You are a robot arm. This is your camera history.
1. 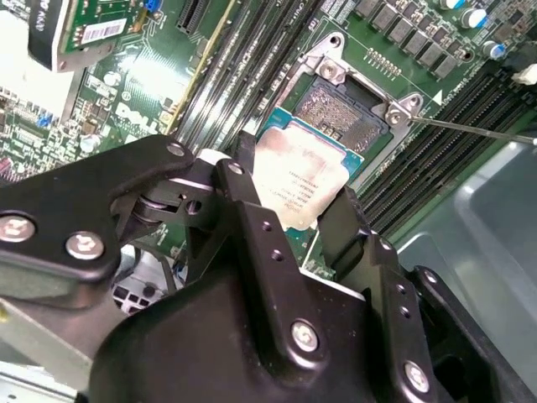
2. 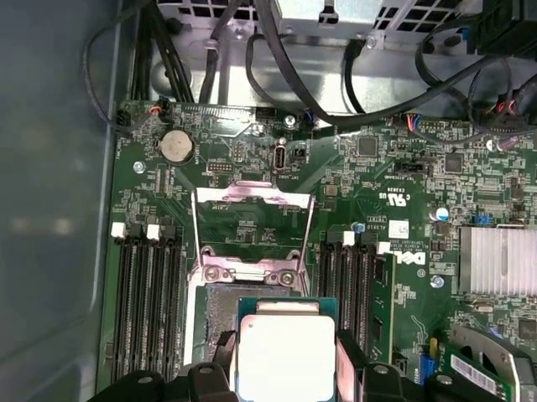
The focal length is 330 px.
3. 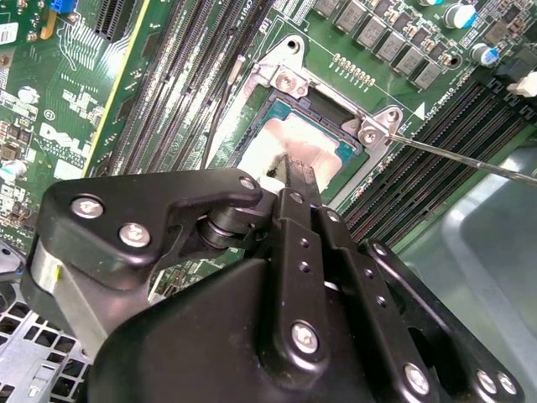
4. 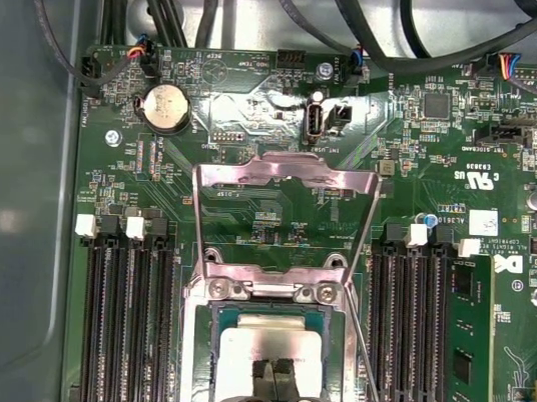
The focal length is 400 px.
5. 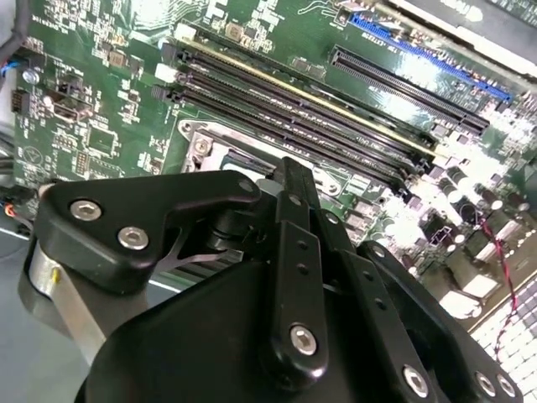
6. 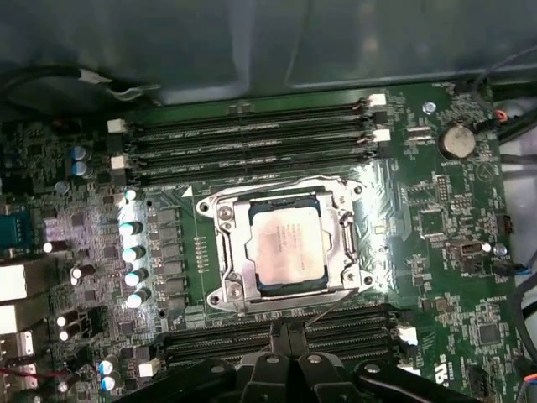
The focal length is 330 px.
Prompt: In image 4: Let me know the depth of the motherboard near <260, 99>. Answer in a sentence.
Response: The camera is 18.4 cm from the motherboard near <260, 99>.

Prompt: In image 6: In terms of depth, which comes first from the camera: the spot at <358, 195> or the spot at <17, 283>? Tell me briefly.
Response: Should be the spot at <17, 283>.

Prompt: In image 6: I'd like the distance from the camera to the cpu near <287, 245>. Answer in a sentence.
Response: That's 19.7 cm.

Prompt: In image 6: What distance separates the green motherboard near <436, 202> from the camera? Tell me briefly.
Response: Close to 21.1 cm.

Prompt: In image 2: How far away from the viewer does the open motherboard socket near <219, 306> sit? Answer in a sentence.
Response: The camera is 20.6 cm from the open motherboard socket near <219, 306>.

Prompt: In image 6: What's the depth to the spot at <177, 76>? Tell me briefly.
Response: Approximately 17.2 cm.

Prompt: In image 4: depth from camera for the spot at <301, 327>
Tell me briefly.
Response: Close to 16.9 cm.

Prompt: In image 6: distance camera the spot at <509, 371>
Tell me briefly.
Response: Looks like 21.2 cm.

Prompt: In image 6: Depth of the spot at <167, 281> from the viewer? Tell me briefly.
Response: Depth: 19.4 cm.

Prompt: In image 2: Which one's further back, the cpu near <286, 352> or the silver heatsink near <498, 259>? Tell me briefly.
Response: Probably the silver heatsink.

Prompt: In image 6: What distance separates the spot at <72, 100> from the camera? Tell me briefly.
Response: Looks like 17.9 cm.

